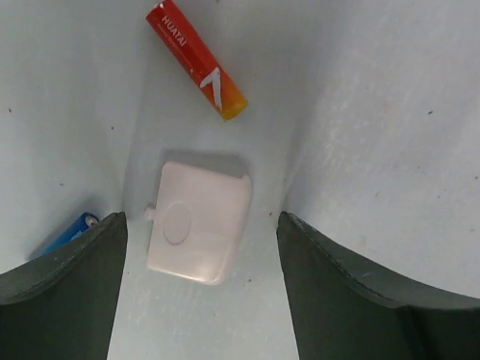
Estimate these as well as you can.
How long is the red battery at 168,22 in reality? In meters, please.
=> 0.043
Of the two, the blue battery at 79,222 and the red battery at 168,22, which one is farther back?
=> blue battery
